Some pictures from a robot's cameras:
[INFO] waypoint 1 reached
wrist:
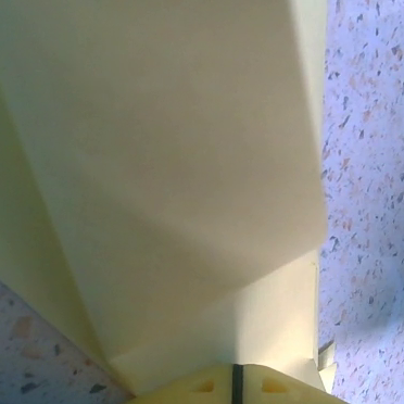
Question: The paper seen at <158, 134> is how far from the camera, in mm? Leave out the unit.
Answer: 63

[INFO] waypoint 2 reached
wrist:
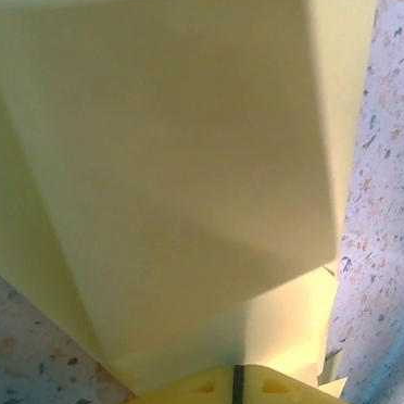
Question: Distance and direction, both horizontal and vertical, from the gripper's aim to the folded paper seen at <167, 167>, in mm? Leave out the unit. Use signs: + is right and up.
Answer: -10, 54

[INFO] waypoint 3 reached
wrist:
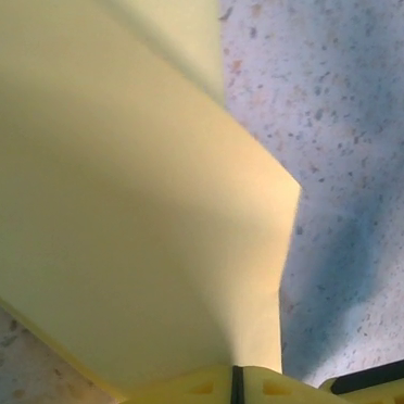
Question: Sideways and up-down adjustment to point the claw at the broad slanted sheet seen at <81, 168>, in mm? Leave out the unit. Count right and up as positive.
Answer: -24, 52

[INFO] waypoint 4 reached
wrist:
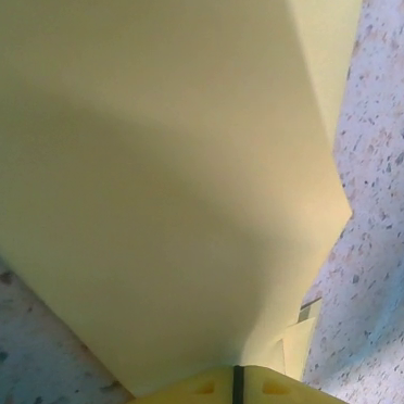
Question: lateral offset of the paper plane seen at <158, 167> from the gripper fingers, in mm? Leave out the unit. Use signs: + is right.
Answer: -12

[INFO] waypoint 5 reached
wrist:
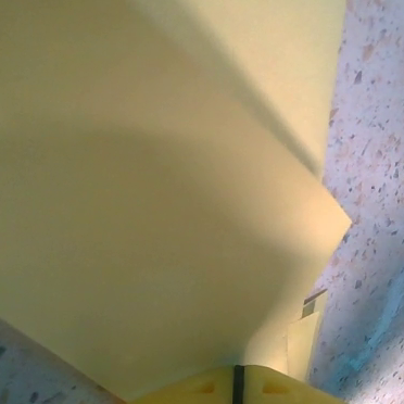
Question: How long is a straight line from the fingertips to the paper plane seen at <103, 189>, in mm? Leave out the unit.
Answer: 58

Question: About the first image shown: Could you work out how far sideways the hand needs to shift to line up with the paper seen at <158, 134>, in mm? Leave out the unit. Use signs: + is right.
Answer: -12

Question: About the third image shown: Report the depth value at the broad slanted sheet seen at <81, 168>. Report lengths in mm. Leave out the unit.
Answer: 64

